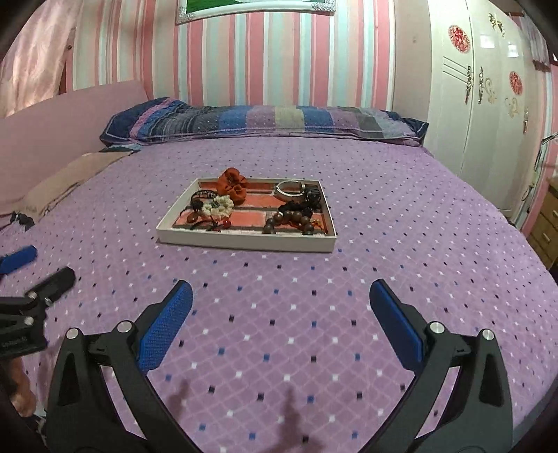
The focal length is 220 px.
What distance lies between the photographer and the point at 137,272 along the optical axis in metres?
0.307

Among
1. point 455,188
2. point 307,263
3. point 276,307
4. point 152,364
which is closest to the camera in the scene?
point 152,364

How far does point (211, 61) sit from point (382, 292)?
198.9cm

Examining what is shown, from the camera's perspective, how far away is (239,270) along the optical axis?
1.070ft

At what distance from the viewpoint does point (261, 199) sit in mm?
520

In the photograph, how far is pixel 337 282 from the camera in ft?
1.006

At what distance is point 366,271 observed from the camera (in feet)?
1.060

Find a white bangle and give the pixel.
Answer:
(291,191)

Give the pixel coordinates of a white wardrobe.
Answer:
(488, 105)

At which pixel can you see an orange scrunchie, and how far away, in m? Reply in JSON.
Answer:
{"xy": [232, 186], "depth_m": 0.515}

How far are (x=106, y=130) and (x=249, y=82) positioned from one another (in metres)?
1.192

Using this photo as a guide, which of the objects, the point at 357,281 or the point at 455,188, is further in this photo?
the point at 455,188

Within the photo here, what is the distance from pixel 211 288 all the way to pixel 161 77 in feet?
6.786

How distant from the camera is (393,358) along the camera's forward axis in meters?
0.193

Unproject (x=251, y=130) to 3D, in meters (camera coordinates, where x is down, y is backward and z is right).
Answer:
(-0.499, -1.104, -0.148)

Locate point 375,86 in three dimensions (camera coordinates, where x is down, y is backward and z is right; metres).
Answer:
(-1.138, -1.415, 0.812)

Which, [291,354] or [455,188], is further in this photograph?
[455,188]

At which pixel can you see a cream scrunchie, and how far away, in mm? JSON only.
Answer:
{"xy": [218, 206], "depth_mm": 464}

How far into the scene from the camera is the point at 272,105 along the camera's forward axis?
4.905 feet

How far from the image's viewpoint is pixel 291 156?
79.0 centimetres

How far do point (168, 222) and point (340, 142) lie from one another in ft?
3.066
